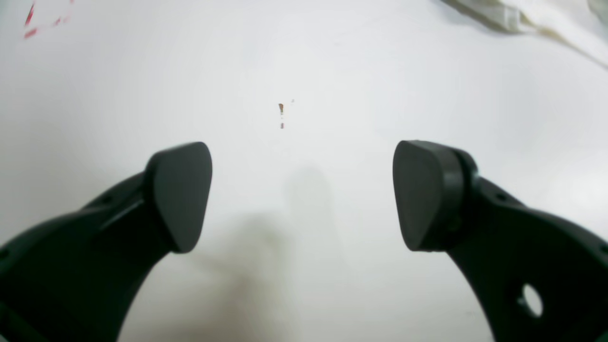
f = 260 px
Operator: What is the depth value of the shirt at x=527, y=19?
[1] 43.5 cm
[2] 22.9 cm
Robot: 2
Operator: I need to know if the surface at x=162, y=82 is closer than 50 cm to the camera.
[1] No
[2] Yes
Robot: 2
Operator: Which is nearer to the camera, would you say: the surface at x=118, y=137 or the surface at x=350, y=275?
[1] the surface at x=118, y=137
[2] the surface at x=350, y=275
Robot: 2
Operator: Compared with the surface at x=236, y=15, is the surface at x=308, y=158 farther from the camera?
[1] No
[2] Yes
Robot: 1
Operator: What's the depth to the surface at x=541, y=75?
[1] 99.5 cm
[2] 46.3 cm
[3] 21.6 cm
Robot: 3
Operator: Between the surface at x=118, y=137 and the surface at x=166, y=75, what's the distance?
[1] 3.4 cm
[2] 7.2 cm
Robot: 2
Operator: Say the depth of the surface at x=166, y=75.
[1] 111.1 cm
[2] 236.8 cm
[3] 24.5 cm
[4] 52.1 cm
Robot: 3
